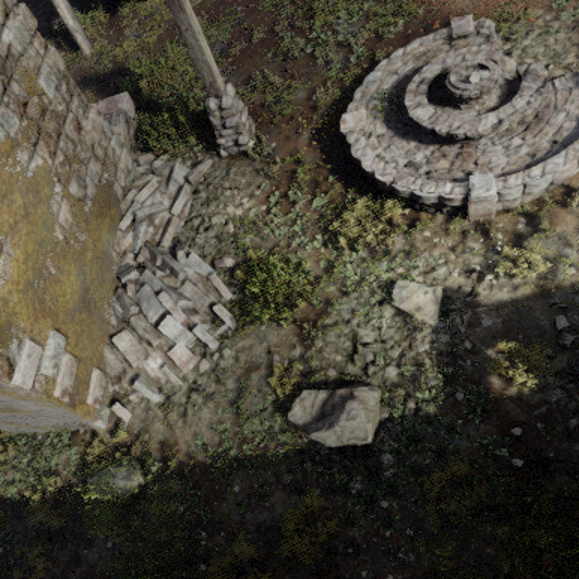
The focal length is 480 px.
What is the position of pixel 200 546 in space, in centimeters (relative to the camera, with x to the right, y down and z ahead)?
(-135, 387, 687)

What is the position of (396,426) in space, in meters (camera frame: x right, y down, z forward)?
(1.47, 1.97, 7.02)

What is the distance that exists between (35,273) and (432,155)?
6779mm

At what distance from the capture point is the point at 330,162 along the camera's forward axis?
9.68m

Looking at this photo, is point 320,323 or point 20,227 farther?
point 320,323

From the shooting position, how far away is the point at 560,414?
659 centimetres

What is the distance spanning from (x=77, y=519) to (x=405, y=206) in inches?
307

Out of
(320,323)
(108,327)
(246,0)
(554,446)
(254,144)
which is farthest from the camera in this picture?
(246,0)

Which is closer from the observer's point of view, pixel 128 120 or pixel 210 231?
pixel 210 231

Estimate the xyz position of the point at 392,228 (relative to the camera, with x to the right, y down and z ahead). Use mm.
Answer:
(1635, -977, 8378)

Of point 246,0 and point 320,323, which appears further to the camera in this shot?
point 246,0

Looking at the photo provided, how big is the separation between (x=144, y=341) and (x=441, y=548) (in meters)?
5.63

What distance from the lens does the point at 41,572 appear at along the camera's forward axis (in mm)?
7194

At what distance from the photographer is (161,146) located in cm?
1154

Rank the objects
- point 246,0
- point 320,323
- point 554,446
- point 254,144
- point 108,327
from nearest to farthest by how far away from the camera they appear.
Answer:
point 554,446 → point 320,323 → point 108,327 → point 254,144 → point 246,0

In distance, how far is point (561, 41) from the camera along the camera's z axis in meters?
9.44

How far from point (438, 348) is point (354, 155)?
3693 millimetres

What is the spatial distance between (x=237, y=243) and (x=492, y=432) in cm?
530

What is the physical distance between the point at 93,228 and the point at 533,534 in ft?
27.0

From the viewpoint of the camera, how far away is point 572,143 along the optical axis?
8017 mm

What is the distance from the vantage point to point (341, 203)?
360 inches

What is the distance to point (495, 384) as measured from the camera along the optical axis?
6.97 m

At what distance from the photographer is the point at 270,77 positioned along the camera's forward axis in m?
11.4
